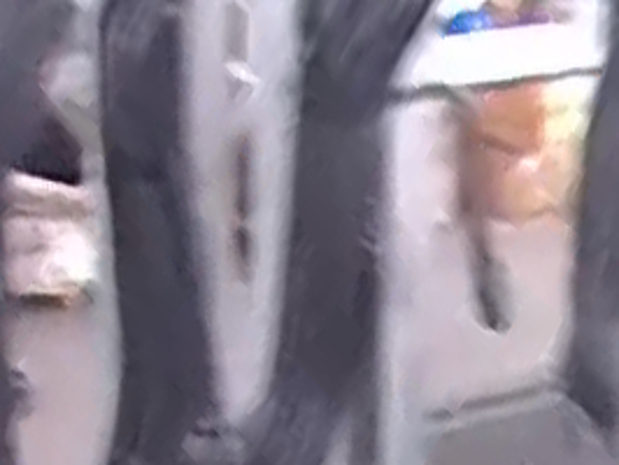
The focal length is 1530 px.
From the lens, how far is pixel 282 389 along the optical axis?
0.86 metres

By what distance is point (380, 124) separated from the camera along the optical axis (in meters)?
0.83

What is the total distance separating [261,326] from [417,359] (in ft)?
0.32

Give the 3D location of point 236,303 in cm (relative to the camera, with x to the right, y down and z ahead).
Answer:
(-4.3, 4.2, 90.2)

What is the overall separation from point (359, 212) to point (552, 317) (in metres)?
0.18

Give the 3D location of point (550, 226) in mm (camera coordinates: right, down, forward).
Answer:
(150, -4, 945)

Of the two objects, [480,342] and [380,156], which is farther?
[480,342]

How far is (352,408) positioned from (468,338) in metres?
0.09

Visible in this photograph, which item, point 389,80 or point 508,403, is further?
point 508,403

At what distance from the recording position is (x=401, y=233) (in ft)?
2.87

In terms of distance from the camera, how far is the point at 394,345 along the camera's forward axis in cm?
90.9

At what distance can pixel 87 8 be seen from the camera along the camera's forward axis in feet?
2.29

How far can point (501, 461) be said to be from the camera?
3.183 ft

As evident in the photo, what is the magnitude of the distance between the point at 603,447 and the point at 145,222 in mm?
370

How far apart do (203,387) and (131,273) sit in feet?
0.24

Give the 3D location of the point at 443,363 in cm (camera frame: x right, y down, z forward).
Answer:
(8.2, 8.1, 93.3)

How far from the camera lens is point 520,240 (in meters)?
0.92

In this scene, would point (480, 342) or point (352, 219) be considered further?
point (480, 342)

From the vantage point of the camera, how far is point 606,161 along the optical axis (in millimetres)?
929

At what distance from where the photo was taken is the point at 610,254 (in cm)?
95.4

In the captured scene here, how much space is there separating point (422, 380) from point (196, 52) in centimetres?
27.7
